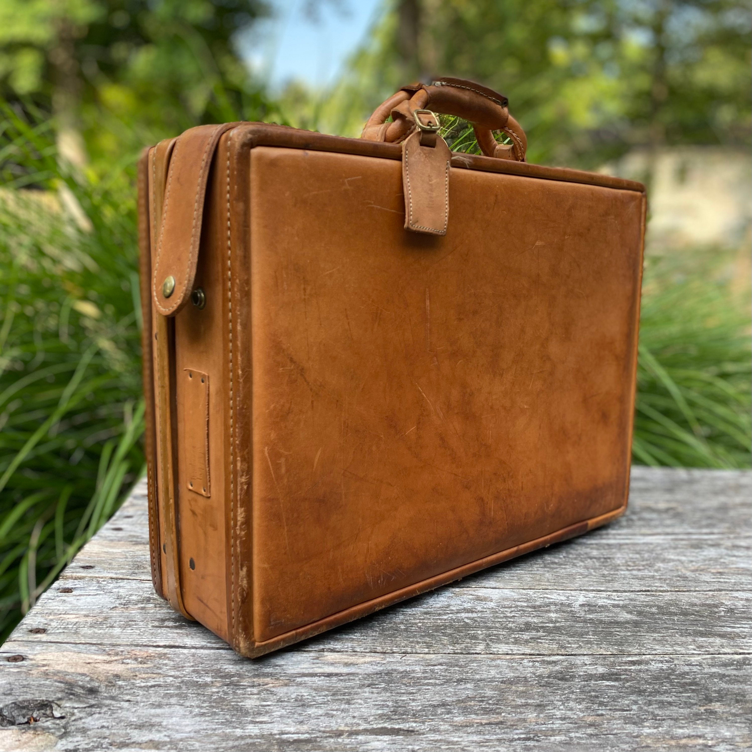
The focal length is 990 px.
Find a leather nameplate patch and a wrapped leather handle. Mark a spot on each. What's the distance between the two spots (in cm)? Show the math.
Leather nameplate patch: pixel (196, 430), depth ≈ 77.4 cm
Wrapped leather handle: pixel (451, 104), depth ≈ 85.6 cm
Gap in the image plane ≈ 34.4 cm
Depth gap = 85.6 - 77.4 = 8.2 cm
Straight-line distance = sqrt(gap in the image plane^2 + depth gap^2) = sqrt(34.4^2 + 8.2^2) = 35.4 cm
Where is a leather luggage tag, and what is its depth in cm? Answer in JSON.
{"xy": [426, 184], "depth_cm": 79.4}
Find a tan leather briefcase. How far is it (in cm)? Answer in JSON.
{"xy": [378, 359], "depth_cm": 80.0}
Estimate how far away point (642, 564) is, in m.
0.964
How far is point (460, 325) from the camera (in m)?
0.854
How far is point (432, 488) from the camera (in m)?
0.857
